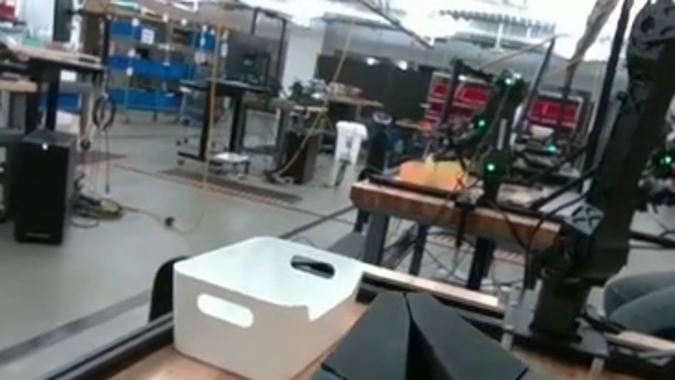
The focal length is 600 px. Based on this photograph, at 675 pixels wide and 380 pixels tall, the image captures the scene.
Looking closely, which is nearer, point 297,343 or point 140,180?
point 297,343

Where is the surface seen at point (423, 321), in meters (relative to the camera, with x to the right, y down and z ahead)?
(0.013, 0.020, 0.090)

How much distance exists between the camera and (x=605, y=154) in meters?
0.695

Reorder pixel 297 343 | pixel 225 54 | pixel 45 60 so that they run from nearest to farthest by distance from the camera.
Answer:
pixel 297 343 → pixel 45 60 → pixel 225 54

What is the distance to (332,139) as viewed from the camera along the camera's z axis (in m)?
5.898

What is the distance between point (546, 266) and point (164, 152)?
219.93 inches

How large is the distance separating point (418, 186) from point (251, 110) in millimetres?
4187

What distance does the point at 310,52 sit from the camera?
562.2 cm

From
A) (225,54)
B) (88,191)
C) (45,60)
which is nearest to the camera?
(45,60)

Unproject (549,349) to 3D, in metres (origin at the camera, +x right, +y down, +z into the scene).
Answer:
(0.257, 0.193, 0.711)

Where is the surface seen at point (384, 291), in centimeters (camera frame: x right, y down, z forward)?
(6.5, 13.9, 81.3)

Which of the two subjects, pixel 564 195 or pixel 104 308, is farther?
pixel 104 308

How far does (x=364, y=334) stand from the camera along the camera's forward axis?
0.277 feet

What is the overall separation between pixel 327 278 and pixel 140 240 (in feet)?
10.773

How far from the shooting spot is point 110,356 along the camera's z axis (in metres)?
0.506

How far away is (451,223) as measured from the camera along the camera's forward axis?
176.5cm

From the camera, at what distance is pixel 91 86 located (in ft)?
16.497

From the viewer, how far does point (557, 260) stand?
2.369ft

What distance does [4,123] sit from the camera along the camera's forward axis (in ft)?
12.710

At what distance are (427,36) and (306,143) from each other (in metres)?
1.461

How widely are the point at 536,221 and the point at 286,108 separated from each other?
4.138m

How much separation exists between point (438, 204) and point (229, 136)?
443.8cm
